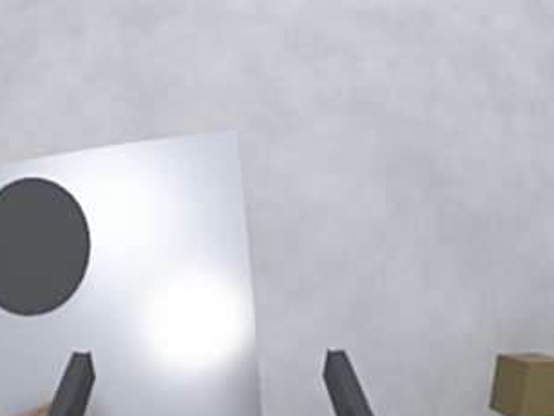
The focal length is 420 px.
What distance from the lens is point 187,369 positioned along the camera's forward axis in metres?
0.24

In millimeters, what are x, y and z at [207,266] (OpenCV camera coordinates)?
(-44, 37, 256)

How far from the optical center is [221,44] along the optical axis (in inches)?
11.22

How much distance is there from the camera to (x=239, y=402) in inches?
9.54

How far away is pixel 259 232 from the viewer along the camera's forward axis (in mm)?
263

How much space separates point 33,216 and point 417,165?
267 mm

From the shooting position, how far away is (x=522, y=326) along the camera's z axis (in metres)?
0.26

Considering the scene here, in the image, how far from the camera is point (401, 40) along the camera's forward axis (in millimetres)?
295

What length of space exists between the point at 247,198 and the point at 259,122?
0.174ft

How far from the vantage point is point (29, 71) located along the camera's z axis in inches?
10.80

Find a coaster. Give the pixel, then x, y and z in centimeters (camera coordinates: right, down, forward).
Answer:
(31,246), at (-16.6, 2.5, 24.7)

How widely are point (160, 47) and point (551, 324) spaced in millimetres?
360

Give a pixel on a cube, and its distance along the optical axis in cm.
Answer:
(529,386), 21.7 cm

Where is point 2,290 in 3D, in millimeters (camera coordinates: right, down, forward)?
(-189, 56, 240)

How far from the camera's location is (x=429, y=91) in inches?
11.35
